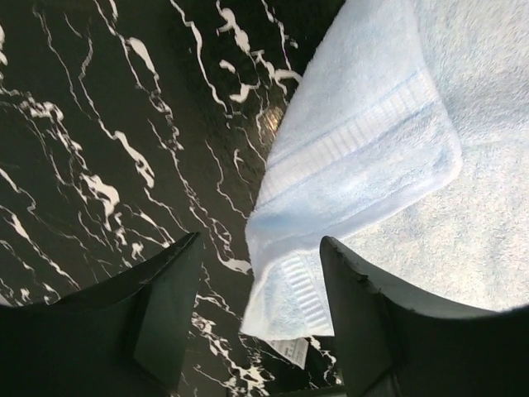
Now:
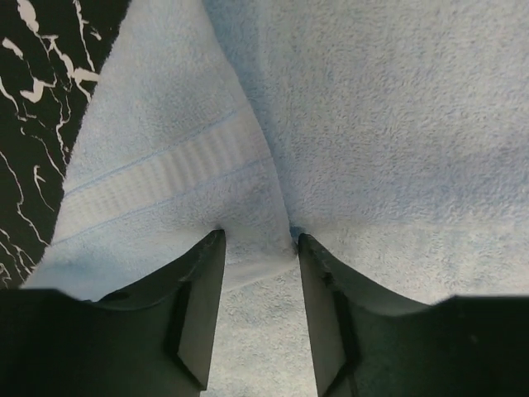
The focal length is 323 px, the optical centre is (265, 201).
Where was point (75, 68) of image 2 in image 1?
[276, 70]
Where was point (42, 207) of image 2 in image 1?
[238, 182]
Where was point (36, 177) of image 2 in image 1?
[236, 159]
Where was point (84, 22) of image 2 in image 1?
[286, 37]
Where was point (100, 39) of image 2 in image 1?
[297, 47]
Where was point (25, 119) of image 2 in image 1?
[231, 116]
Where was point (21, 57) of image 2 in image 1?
[233, 71]
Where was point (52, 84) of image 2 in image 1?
[256, 86]
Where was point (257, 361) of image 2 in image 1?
[417, 268]
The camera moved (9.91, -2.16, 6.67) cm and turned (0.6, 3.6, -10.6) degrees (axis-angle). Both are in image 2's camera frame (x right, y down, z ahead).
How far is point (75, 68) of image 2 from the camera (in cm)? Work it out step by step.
In image 1: (276, 70)
Lens distortion: small
Corrected for the turn = (276, 70) rotated by (-0.6, -3.6, 10.6) degrees = (279, 77)
Parallax in x = 279 - 75 = 204 px
Pixels from centre = 279 - 265 = 14 px
Depth = (focal length * move right - pixels from centre * move ahead) / parallax = (323 * 9.91 - 14 * 6.67) / 204 = (3200.93 - 93.38) / 204 = 3107.55 / 204 = 15.2 cm
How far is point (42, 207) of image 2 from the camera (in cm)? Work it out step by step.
In image 1: (238, 182)
Lens distortion: small
Corrected for the turn = (238, 182) rotated by (-0.6, -3.6, 10.6) degrees = (221, 179)
Parallax in x = 221 - 42 = 179 px
Pixels from centre = 221 - 265 = -44 px
Depth = (focal length * move right - pixels from centre * move ahead) / parallax = (323 * 9.91 - (-44) * 6.67) / 179 = (3200.93 - (-293.48)) / 179 = 3494.41 / 179 = 19.5 cm
